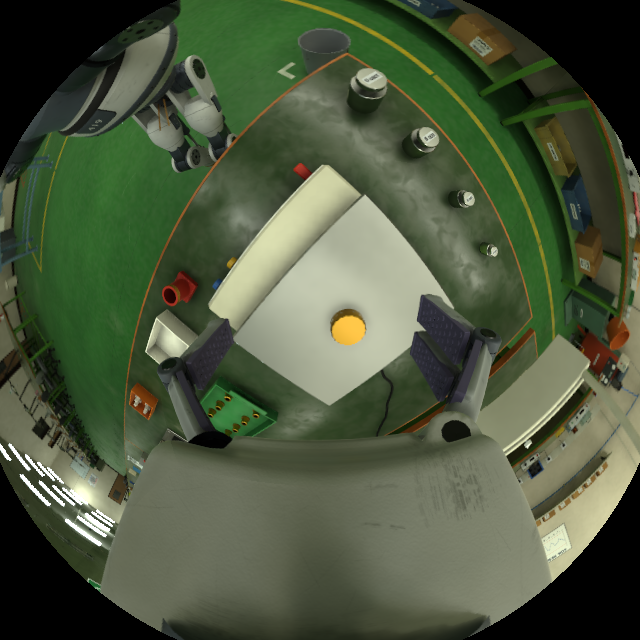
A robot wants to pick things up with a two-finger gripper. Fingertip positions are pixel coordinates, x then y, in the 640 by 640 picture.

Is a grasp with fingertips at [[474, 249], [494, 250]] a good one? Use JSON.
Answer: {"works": true}

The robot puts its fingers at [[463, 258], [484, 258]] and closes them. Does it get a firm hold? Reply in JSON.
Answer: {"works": false, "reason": "finger_hits_object"}

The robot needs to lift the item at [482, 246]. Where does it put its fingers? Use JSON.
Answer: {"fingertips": [[483, 237], [485, 260]]}

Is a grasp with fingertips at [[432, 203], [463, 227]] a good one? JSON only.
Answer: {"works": false, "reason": "misses"}

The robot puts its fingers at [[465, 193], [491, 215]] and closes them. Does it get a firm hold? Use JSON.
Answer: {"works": false, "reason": "finger_hits_object"}

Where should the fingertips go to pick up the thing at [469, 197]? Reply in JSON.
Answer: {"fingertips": [[454, 184], [459, 214]]}

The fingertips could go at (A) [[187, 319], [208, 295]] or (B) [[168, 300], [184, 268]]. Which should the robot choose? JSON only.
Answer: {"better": "B", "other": "misses"}

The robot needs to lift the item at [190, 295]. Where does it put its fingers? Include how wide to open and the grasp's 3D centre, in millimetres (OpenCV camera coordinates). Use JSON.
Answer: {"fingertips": [[165, 280], [193, 303]], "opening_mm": 74, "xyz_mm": [-252, -50, 317]}

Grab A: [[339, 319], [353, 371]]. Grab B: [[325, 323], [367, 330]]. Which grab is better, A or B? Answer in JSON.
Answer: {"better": "B", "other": "finger_hits_object"}

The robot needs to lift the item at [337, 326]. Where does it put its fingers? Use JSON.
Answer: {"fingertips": [[322, 330], [372, 319]]}

